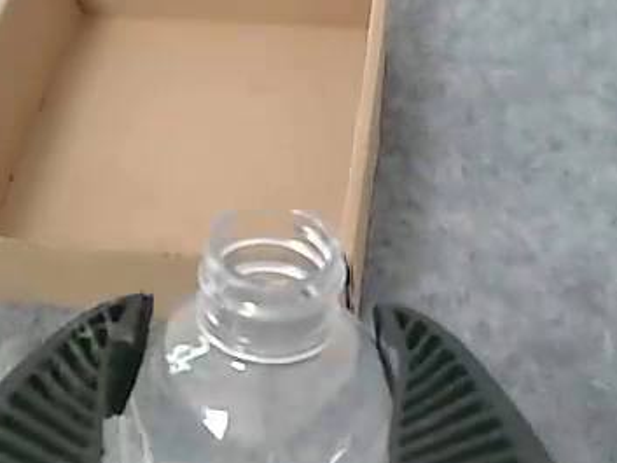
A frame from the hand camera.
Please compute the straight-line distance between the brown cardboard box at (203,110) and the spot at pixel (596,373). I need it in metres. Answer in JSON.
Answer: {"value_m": 0.192}
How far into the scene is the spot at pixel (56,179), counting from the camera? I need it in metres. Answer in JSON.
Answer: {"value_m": 0.334}
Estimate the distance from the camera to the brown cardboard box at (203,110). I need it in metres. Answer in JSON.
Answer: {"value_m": 0.350}
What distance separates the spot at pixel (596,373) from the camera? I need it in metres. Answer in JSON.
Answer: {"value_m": 0.280}
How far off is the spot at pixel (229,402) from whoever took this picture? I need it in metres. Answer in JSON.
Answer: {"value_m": 0.123}
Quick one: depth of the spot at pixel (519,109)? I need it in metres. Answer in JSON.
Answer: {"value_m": 0.347}
